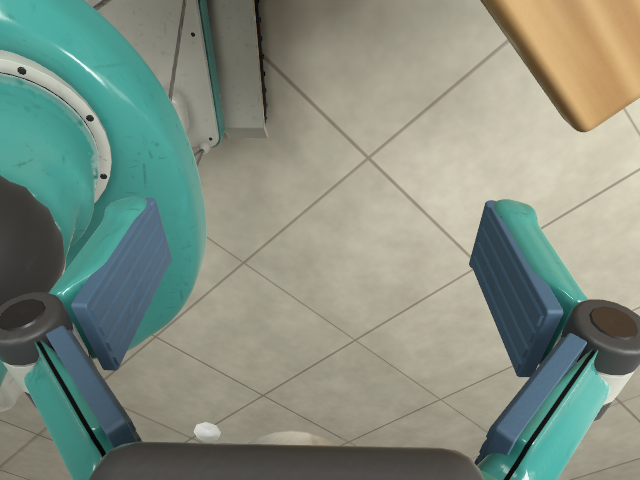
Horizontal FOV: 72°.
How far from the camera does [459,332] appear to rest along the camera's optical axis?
5.881 ft

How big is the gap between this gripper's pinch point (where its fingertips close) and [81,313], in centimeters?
6.9

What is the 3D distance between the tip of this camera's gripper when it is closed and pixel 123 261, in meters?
0.056

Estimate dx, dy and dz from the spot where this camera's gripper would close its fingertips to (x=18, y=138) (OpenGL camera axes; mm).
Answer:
(-208, 67, -167)

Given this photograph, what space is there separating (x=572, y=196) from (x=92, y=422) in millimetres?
1560

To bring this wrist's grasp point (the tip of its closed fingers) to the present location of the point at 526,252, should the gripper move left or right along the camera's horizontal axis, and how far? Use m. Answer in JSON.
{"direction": "right", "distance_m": 0.051}

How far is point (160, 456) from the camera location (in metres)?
0.035

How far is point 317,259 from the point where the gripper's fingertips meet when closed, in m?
1.436

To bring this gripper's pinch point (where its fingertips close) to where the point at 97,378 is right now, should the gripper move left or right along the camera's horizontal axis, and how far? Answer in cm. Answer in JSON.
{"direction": "left", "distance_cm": 4.1}

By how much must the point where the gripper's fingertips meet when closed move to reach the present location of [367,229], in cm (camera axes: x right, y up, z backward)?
(16.1, 3.2, -134.6)

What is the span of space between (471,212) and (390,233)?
270 millimetres

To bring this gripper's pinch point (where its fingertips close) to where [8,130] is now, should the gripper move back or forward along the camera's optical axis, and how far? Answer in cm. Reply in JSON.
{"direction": "forward", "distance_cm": 16.3}

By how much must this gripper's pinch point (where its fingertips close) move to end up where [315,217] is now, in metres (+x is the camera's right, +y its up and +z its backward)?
(-0.015, 0.072, -1.321)

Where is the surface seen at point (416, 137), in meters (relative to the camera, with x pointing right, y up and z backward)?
(0.280, 0.298, -1.273)

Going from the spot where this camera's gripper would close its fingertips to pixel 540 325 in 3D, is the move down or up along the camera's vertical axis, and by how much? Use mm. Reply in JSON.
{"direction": "down", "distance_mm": 22}

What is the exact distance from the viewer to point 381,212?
4.717ft

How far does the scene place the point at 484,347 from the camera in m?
1.847

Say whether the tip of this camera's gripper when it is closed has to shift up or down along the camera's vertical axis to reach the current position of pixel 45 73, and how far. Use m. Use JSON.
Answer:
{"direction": "up", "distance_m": 0.128}

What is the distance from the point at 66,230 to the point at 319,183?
1090mm

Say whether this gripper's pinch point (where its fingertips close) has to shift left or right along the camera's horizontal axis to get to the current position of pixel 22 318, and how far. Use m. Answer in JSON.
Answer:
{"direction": "left", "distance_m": 0.061}
